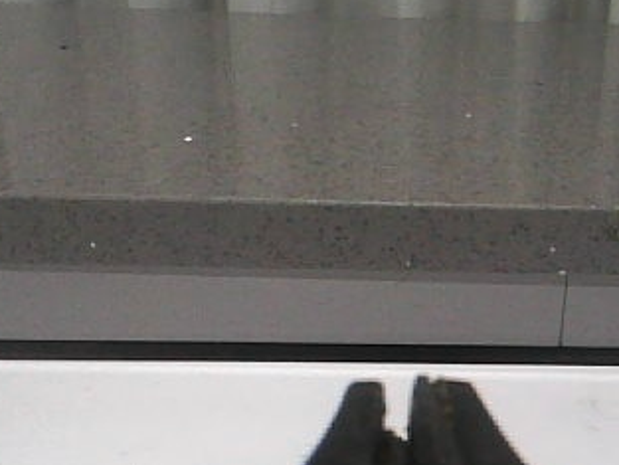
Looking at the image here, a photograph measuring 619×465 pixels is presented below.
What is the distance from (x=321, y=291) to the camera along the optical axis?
0.540m

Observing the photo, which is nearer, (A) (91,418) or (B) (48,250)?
(A) (91,418)

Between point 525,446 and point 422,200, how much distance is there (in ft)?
0.451

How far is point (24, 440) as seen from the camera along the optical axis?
0.482 metres

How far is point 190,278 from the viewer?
0.542m

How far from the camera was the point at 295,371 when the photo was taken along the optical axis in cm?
53.8

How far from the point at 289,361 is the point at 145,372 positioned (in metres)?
0.079

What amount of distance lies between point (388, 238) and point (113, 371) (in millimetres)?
166

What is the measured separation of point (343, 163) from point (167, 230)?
11.5cm

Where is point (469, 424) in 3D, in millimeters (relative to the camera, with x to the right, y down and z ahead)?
(17, 20, 101)

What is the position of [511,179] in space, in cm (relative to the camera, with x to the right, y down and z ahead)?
(11.5, -3.1, 54.7)

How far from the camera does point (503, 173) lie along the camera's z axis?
55.5 cm

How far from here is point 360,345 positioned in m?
0.553

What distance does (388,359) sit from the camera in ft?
1.823

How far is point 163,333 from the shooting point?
1.830 ft

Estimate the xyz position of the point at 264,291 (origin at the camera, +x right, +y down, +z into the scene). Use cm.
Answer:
(-2.5, 3.3, 54.3)

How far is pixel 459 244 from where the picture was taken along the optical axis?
0.513 m

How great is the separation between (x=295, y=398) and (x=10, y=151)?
9.13 inches

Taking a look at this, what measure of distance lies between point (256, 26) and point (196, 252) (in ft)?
1.800
